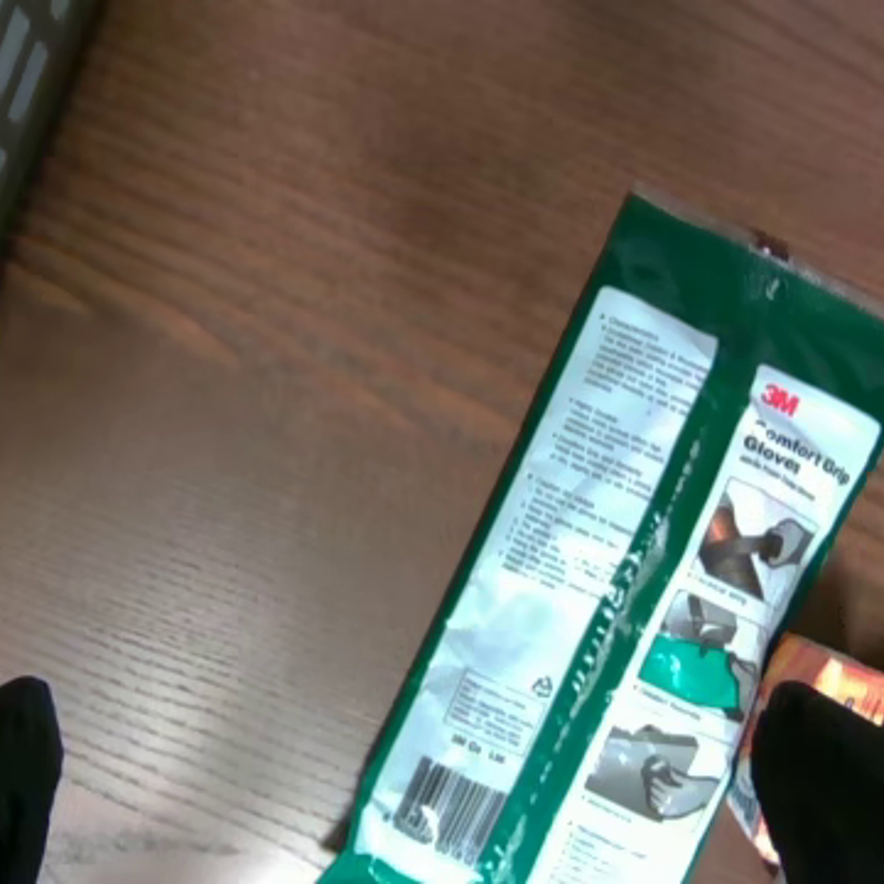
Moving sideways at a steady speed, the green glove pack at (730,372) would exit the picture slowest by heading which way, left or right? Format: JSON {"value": "left"}
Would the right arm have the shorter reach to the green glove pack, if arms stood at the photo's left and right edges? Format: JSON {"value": "yes"}
